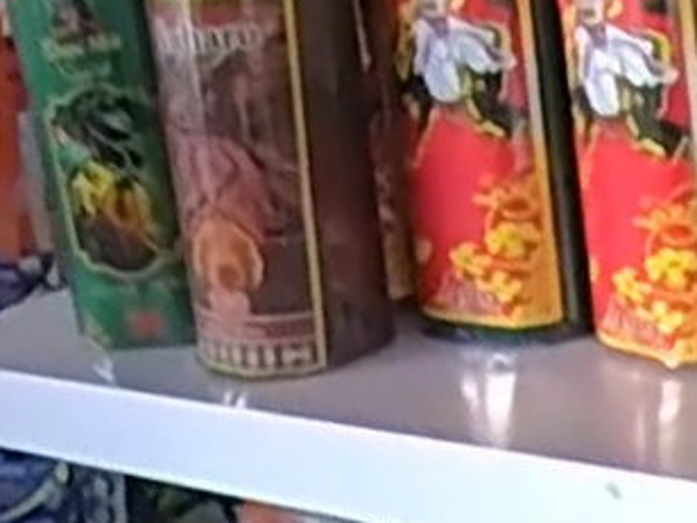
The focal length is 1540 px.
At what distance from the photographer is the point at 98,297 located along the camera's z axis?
0.704m

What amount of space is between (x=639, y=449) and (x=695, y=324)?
2.36 inches

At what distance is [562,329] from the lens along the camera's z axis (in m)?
0.635

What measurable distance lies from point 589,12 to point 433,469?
17.8 cm

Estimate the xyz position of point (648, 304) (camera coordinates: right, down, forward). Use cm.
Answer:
(11.3, 1.6, 58.1)

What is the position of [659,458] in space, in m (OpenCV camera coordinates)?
(0.121, 0.076, 0.599)

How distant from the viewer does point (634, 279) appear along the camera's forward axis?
583mm

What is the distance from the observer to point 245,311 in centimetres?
63.0

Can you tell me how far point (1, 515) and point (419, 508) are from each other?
115.6 centimetres

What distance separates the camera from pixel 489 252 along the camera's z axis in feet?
2.054

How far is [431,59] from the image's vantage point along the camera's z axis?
0.613 metres

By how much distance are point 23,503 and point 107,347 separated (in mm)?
942

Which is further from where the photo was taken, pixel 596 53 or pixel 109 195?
pixel 109 195

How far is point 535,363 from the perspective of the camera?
2.099 ft

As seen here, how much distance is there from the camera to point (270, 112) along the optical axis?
0.601 meters

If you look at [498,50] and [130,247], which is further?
[130,247]

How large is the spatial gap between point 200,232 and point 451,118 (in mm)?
113

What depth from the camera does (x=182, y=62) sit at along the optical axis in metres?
0.612

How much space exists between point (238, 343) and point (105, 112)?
11.7cm

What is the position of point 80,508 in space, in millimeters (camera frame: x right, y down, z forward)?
(-280, 258, 1626)
